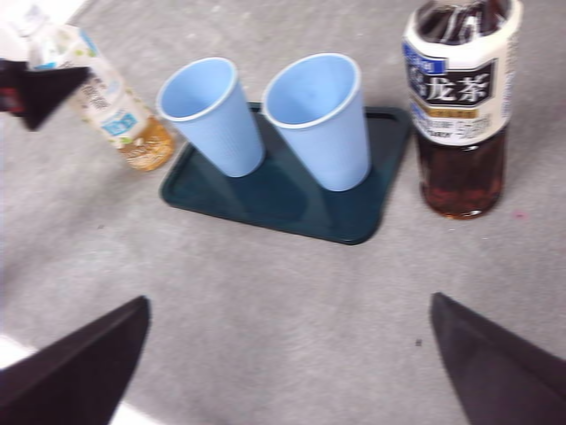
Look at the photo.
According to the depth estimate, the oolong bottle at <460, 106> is 23.5cm from the camera.
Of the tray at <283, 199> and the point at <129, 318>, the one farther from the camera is the tray at <283, 199>.
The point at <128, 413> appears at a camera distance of 34.8cm.
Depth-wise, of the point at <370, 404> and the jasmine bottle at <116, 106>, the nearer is the point at <370, 404>.
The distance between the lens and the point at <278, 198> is 41.5cm.
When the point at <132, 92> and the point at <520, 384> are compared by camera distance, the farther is the point at <132, 92>.
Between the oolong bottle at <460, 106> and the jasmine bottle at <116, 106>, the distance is 35.4cm.
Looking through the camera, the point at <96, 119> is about 43.6cm away.
